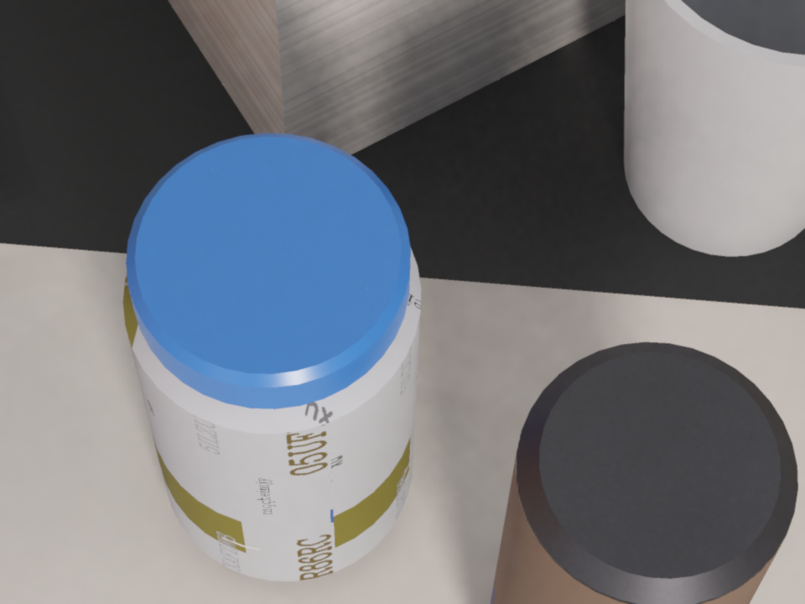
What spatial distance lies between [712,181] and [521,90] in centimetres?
8.2

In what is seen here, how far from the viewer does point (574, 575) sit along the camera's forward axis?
38.5 centimetres

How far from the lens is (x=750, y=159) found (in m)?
0.500

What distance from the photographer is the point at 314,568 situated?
19.94 inches

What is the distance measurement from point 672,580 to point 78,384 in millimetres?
210

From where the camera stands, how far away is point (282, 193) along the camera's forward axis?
427 mm

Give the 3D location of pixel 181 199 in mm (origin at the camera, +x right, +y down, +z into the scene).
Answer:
(-45, -21, 426)

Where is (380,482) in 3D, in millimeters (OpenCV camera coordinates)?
(-5, 41, 480)

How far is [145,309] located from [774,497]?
127mm

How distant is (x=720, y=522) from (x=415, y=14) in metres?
0.188

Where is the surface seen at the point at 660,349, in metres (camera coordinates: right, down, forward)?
(0.049, 0.009, 0.402)

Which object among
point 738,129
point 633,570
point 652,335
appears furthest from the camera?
point 652,335

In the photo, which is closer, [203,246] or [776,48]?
[203,246]

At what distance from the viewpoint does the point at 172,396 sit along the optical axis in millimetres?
429

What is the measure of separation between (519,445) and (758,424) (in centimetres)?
4.5

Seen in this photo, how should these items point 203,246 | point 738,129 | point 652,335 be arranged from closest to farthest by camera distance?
point 203,246 → point 738,129 → point 652,335

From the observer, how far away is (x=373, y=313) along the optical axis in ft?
1.365

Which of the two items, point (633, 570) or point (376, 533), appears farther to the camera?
point (376, 533)

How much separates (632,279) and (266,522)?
0.135 metres

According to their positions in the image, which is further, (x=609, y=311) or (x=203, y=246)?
(x=609, y=311)

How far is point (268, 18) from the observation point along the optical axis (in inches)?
19.67

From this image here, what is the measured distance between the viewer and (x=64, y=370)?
543mm

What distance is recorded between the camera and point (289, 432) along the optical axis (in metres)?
0.426
